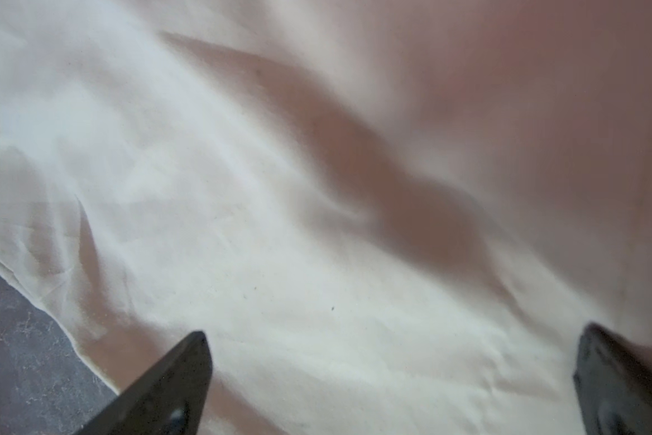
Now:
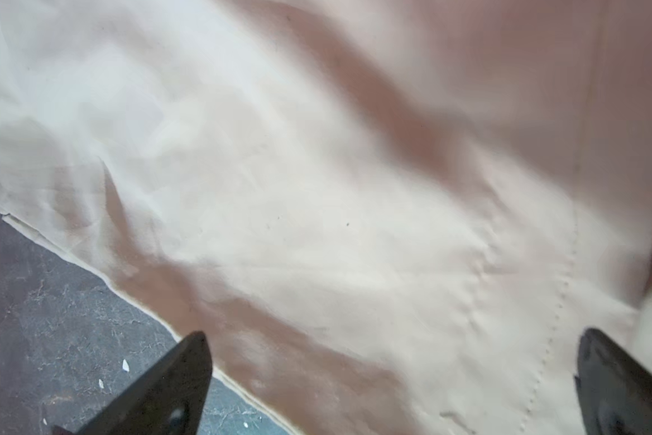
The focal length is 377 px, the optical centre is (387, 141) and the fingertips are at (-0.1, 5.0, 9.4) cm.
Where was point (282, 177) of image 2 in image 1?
[259, 244]
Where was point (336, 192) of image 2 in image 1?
[320, 269]
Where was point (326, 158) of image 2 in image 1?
[308, 230]
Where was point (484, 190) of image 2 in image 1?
[498, 293]
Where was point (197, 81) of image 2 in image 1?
[168, 126]
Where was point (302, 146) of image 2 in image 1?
[281, 212]
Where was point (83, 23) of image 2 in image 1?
[50, 57]
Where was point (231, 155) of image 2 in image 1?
[205, 212]
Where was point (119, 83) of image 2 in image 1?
[90, 121]
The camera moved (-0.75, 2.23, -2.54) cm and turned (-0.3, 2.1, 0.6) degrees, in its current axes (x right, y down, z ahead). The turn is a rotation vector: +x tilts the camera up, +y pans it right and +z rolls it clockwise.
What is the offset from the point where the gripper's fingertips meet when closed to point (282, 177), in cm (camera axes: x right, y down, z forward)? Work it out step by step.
Match in image 1: (259, 244)
Lens distortion: small
With the camera's turn undone = (259, 244) rotated by (0.3, -2.1, -0.6) degrees = (245, 245)
Shift in y = 245 - 177 = 68 px
Pixels from centre = 245 - 141 = 104 px
Depth = (focal length · move down - pixels from centre · move ahead) / shift = (377 · 2.23 - 104 · (-2.54)) / 68 = (840.71 - (-264.16)) / 68 = 1104.87 / 68 = 16.2 cm
Right of the camera = (x - centre x) · depth / focal length = (282 - 387) · 16.2 / 377 = -4.5 cm
Down from the camera = (y - centre y) · depth / focal length = (177 - 141) · 16.2 / 377 = 1.5 cm
Offset = (right, down, depth) - fingertips = (-4.5, 1.5, 16.2) - (-0.1, 5.0, 9.4) = (-4.4, -3.5, 6.8) cm
If I closed now, would that point be between the fingertips? no
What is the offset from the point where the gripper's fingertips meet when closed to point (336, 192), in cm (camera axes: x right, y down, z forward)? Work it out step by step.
Match in image 1: (320, 269)
Lens distortion: small
With the camera's turn undone = (320, 269) rotated by (0.3, -2.1, -0.6) degrees = (307, 268)
Shift in y = 268 - 192 = 76 px
Pixels from centre = 268 - 141 = 127 px
Depth = (focal length · move down - pixels from centre · move ahead) / shift = (377 · 2.23 - 127 · (-2.54)) / 76 = (840.71 - (-322.58)) / 76 = 1163.29 / 76 = 15.3 cm
Right of the camera ≈ -2.0 cm
Down from the camera ≈ 1.9 cm
Offset = (right, down, depth) - fingertips = (-2.0, 1.9, 15.3) - (-0.1, 5.0, 9.4) = (-1.9, -3.1, 5.9) cm
If I closed now, would that point be between the fingertips? no
